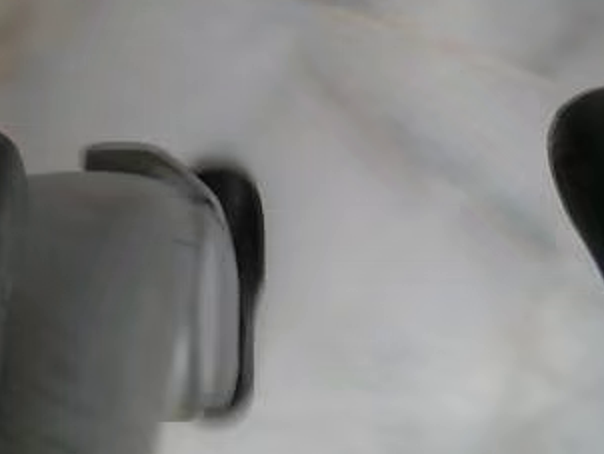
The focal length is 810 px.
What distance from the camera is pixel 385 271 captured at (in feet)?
2.065

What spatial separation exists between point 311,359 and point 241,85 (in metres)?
0.216

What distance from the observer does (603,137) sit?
9.4 centimetres

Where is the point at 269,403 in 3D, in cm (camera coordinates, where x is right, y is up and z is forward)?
(-2.7, -13.4, 63.1)

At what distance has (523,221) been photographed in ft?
2.083

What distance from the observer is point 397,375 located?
637mm

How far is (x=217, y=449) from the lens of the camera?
631mm

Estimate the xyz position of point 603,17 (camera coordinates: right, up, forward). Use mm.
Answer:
(226, 160, 626)

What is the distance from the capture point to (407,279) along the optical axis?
632 mm

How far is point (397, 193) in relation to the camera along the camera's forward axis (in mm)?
625

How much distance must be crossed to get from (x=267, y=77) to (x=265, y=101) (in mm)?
18

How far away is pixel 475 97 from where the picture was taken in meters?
0.624

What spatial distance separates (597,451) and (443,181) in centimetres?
23.5

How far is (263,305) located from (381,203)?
0.119 meters

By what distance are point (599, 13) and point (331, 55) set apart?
0.671 feet

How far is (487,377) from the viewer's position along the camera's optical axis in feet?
2.110

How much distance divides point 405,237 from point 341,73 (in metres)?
0.134

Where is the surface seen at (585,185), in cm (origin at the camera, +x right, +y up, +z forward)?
(3.2, 0.5, 9.7)
